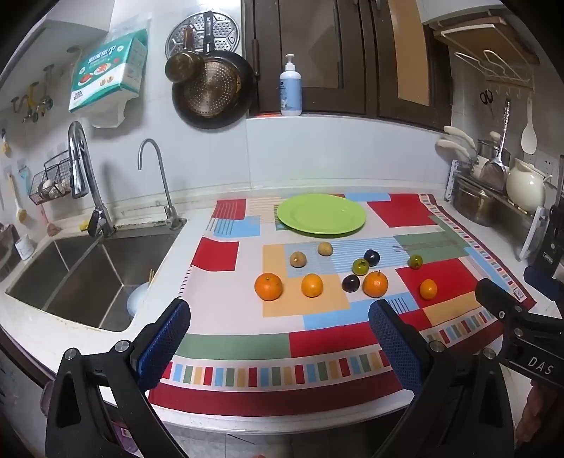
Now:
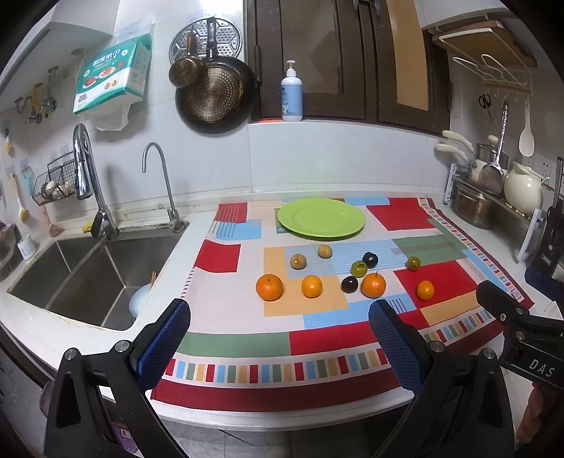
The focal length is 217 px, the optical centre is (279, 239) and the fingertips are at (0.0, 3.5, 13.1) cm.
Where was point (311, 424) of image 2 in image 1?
[311, 428]
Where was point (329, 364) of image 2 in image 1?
[330, 366]
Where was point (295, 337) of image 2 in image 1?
[295, 338]
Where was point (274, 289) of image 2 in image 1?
[273, 288]
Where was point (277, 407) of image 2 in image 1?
[276, 411]
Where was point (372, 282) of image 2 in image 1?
[374, 281]
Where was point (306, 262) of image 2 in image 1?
[306, 261]
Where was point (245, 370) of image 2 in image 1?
[244, 373]
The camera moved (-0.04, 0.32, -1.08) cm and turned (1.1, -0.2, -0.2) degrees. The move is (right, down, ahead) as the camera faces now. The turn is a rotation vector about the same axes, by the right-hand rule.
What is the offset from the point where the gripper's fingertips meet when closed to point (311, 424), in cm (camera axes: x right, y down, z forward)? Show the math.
In image 1: (311, 428)
Lens distortion: too large to triangulate
Estimated depth ≈ 16.0 cm
Right of the camera ≈ 3.2 cm
Down from the camera ≈ 19.0 cm
Offset = (right, down, depth) − fingertips = (3.2, 19.0, 16.0) − (0.0, 3.5, 13.1) = (3.2, 15.5, 2.9) cm
Is that point where the fingertips would close? no
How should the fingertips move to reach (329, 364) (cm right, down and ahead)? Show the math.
In image 1: (330, 366)
Lens distortion: too large to triangulate
Estimated depth ≈ 22.4 cm
Right of the camera ≈ 6.0 cm
Down from the camera ≈ 15.0 cm
Offset = (right, down, depth) − fingertips = (6.0, 15.0, 22.4) − (0.0, 3.5, 13.1) = (6.0, 11.5, 9.3) cm
Is that point where the fingertips would close? no
